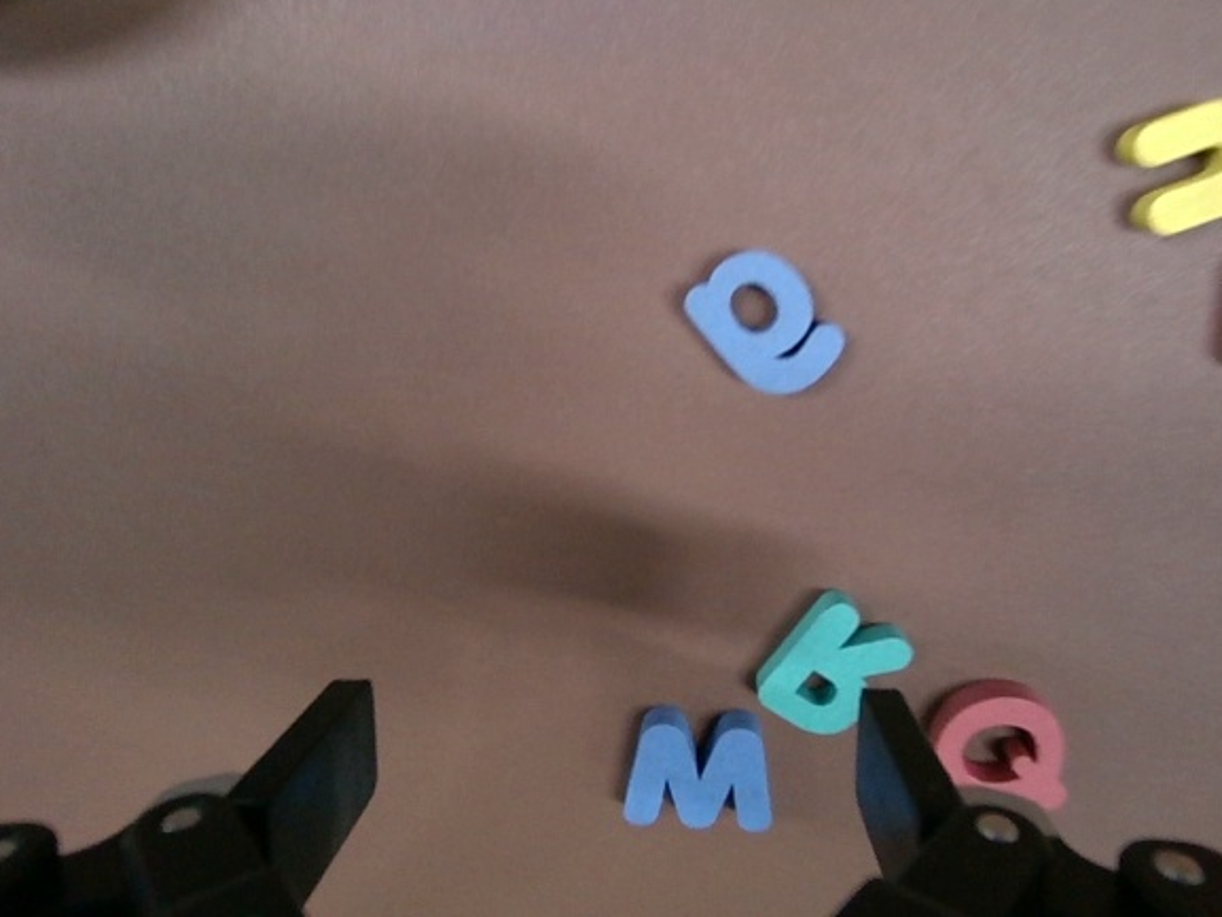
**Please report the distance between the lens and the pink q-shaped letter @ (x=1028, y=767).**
0.203 m from the camera.

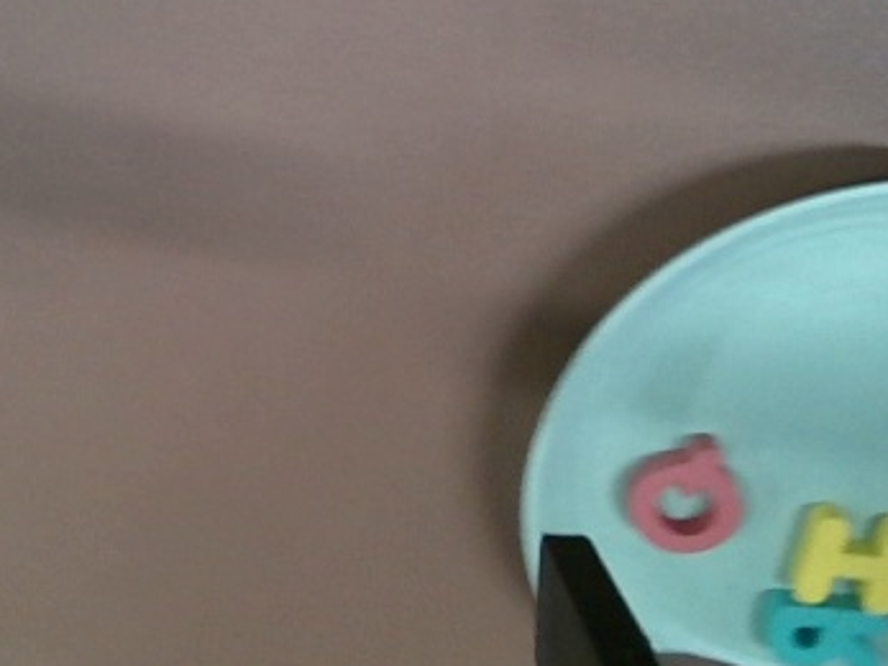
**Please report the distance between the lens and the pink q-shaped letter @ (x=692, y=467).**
0.292 m from the camera.

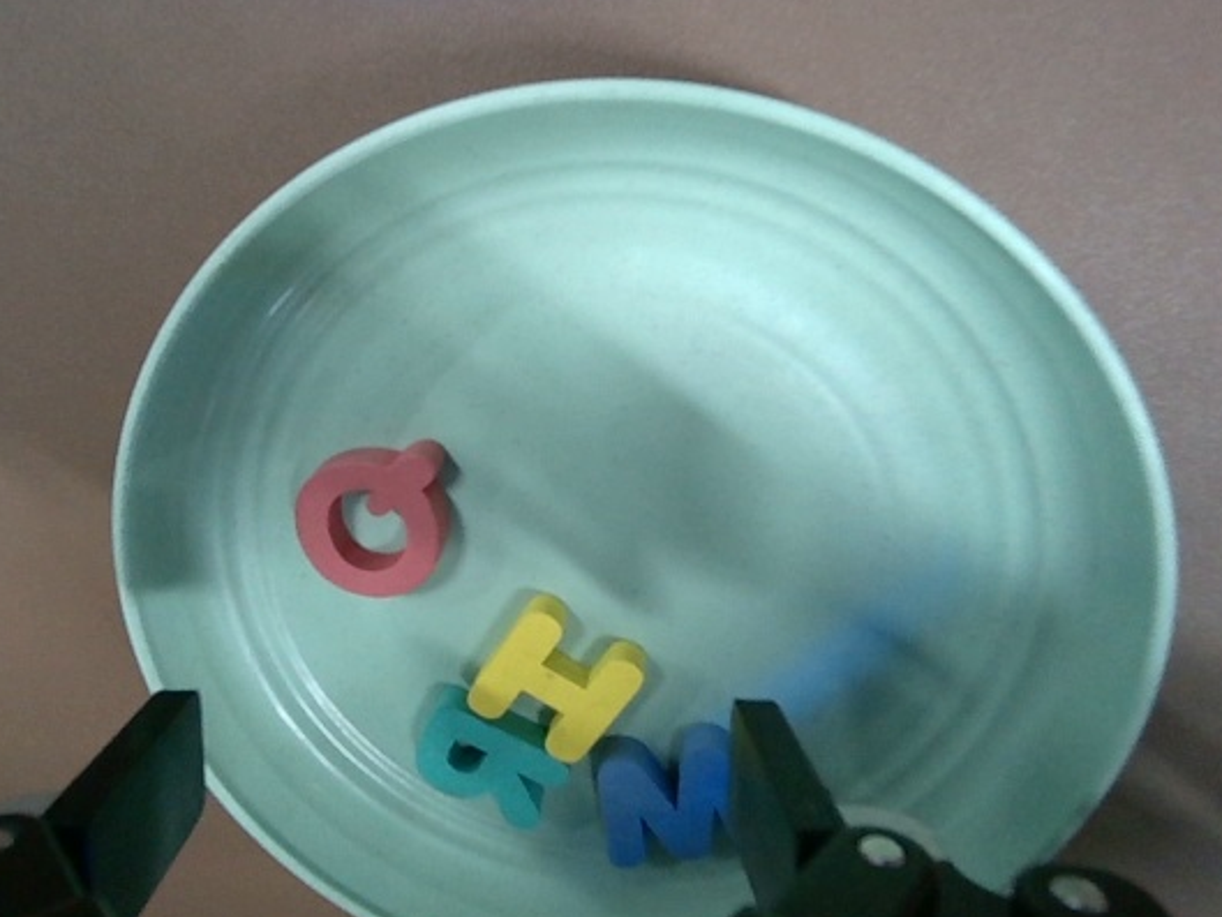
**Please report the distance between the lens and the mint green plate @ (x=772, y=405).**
0.177 m from the camera.

